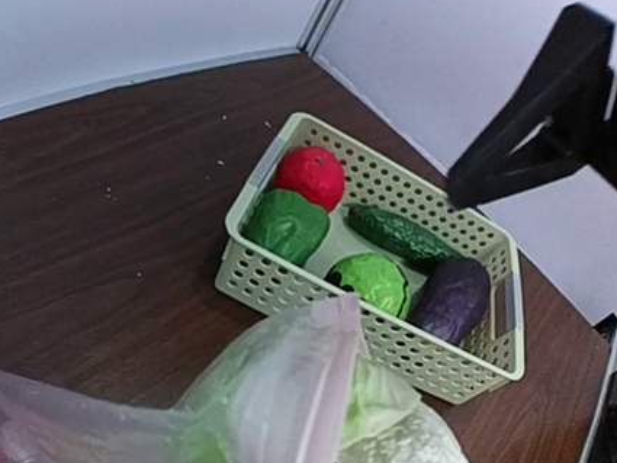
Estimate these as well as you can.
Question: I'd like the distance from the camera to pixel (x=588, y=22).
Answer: Depth: 0.131 metres.

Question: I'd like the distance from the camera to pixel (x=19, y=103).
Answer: Depth: 0.466 metres.

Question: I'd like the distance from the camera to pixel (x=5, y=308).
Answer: Depth: 0.328 metres.

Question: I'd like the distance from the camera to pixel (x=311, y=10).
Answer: Depth: 0.781 metres.

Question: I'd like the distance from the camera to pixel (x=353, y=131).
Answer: Depth: 0.699 metres.

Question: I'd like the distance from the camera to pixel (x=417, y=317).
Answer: Depth: 0.451 metres.

